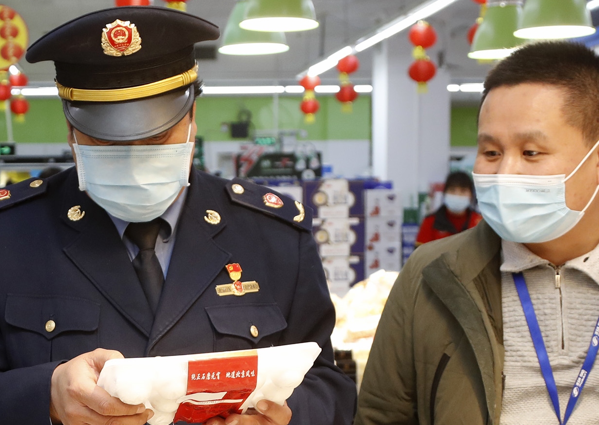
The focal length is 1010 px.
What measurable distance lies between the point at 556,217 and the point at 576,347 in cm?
25

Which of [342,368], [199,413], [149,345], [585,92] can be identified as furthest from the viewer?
[342,368]

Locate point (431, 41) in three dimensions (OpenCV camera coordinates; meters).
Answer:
(1.38, -1.81, 11.50)

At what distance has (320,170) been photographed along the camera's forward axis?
51.4 ft

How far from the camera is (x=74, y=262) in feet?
5.81

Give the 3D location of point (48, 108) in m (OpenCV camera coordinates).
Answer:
(-6.53, -2.70, 26.05)

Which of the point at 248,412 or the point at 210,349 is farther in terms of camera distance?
the point at 210,349

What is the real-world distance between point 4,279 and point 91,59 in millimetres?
410

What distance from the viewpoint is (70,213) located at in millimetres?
1816

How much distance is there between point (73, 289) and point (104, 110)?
0.32 m

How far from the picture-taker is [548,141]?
2.01 m

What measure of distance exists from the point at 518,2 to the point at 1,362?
6073 millimetres

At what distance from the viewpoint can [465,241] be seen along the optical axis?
213 cm

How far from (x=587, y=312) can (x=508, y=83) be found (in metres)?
0.46

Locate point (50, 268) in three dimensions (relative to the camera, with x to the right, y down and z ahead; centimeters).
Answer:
(-44, 10, 177)

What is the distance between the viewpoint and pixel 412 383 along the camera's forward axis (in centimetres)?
212

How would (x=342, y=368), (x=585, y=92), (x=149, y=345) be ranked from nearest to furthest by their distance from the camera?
1. (x=149, y=345)
2. (x=585, y=92)
3. (x=342, y=368)

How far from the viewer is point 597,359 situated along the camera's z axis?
6.47ft

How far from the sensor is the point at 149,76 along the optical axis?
175 cm

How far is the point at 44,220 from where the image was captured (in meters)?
1.82

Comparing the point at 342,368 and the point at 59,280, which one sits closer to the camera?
the point at 59,280

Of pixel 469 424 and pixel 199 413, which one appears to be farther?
pixel 469 424

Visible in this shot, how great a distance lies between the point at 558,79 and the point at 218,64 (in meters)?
23.7
